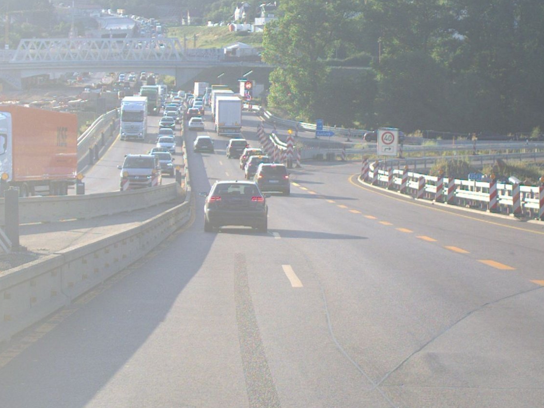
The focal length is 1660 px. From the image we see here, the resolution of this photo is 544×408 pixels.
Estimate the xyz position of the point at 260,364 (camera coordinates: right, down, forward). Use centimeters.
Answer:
(-10, 135, 1412)

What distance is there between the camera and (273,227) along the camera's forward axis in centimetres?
4419

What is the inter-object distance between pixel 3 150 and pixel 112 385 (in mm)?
53245

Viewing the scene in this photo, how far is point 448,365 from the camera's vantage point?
14077 millimetres

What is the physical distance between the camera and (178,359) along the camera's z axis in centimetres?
1439

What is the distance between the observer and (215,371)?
44.5ft

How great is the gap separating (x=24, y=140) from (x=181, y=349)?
50.8 metres

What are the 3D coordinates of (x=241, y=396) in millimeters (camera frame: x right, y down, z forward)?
(-217, 1385, 12034)

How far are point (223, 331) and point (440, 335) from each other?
221 centimetres

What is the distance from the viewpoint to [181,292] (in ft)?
72.8

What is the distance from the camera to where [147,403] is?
11.7 m

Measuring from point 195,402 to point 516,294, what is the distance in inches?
477

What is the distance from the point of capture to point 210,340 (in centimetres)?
1594

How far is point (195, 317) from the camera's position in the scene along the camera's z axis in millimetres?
18534

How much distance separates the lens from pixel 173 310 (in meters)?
19.2

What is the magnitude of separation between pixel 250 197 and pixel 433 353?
29.1 meters

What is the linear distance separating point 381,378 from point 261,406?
1.88 meters

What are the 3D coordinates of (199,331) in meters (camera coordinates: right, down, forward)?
(-0.74, 1.29, 16.91)
